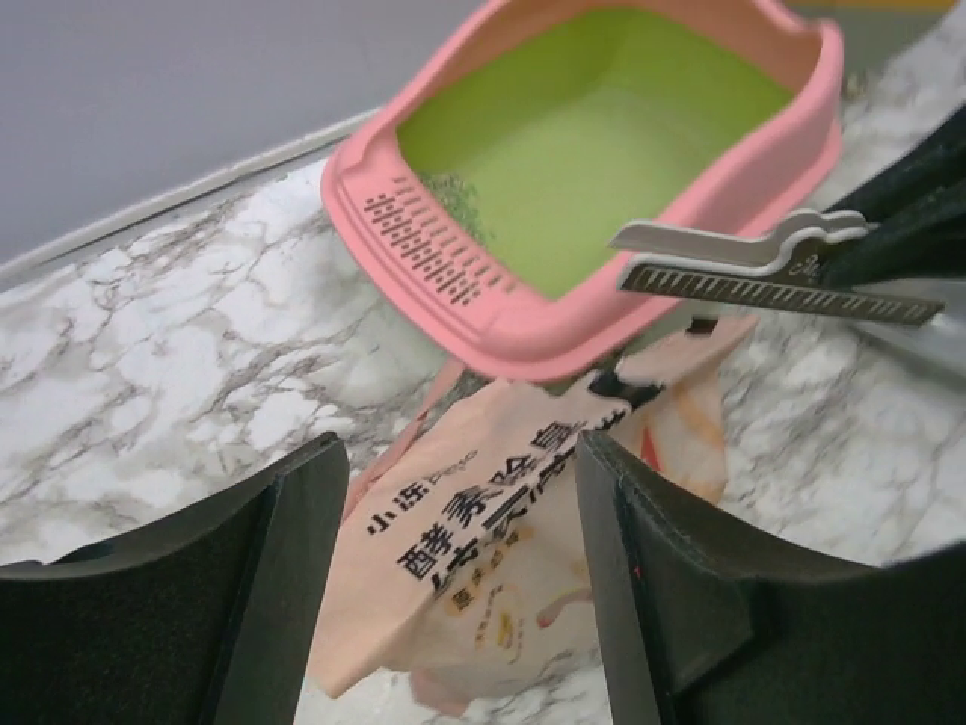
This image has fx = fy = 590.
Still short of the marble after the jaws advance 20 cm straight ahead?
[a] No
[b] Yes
b

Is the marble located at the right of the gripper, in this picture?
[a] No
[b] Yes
a

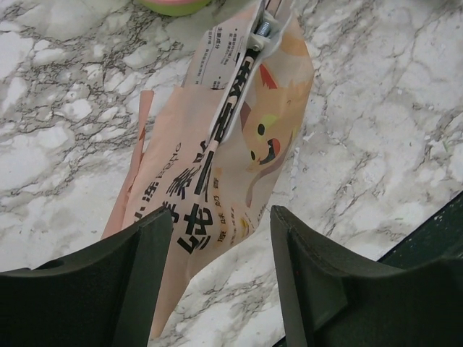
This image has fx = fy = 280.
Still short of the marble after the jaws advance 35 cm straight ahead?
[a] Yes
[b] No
b

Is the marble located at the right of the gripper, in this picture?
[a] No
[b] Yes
b

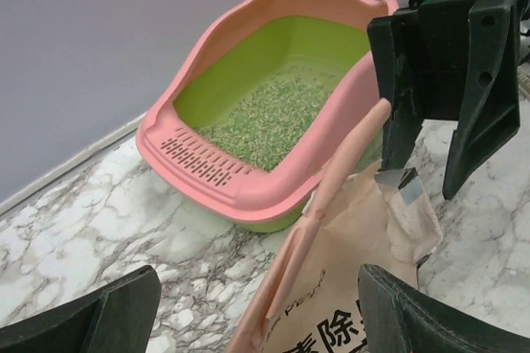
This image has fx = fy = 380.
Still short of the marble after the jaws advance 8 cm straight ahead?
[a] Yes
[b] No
a

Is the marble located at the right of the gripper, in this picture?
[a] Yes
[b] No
a

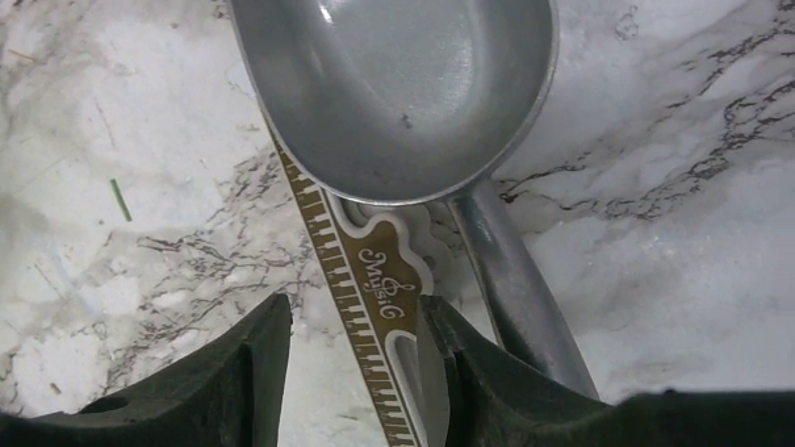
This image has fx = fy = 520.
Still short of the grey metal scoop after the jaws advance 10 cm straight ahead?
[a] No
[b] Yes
a

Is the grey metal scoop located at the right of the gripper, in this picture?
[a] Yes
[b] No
a

